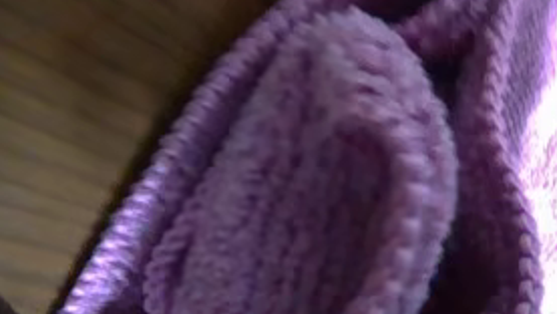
viewer distance to the spot at (300, 105)	3.1 inches
the spot at (423, 109) depth value	2.8 inches
distant one of the spot at (326, 47), the spot at (177, 192)	the spot at (177, 192)
the spot at (455, 256) z-depth	3.3 inches
lens-to-spot at (266, 284) distance	3.2 inches
camera range to the spot at (437, 15)	3.5 inches
